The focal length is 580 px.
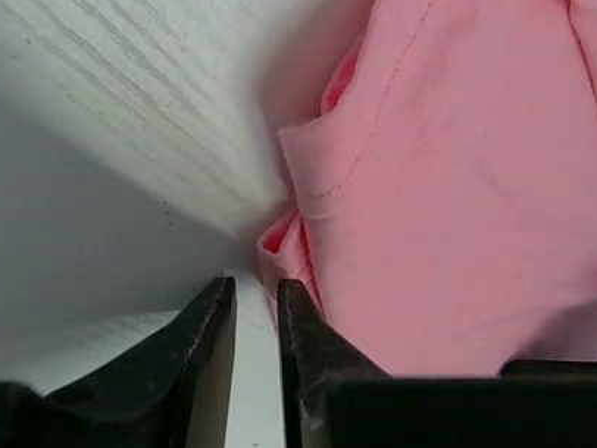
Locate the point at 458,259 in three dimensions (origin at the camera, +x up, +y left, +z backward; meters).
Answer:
(-0.013, -0.057, -0.210)

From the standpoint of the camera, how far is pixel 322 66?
0.14 meters

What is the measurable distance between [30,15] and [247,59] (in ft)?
0.14

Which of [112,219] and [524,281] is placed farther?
[524,281]

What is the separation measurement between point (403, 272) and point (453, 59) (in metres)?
0.07

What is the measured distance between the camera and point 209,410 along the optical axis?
0.327 ft

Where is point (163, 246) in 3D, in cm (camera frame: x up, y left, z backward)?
(-0.5, 3.1, -13.2)

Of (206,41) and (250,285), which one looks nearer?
(206,41)

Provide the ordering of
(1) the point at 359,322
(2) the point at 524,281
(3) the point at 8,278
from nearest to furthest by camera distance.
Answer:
(3) the point at 8,278 < (1) the point at 359,322 < (2) the point at 524,281

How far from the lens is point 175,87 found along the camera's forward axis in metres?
0.12

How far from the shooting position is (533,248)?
0.24 m

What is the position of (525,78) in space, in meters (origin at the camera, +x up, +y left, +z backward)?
(0.045, -0.071, -0.182)

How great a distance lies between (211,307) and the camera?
11.7 centimetres

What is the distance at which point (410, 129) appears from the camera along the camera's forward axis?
15.4 cm

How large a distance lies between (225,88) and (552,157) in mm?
144

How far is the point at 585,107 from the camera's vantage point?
21.3cm

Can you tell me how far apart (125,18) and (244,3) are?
0.082 feet

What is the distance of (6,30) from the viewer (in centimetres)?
9.2

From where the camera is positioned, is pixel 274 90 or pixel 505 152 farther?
pixel 505 152

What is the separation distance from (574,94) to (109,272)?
16.8 centimetres

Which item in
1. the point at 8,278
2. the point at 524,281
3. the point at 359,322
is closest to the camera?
the point at 8,278

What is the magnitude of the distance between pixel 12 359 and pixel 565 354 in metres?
0.31

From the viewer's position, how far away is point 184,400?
0.251 feet
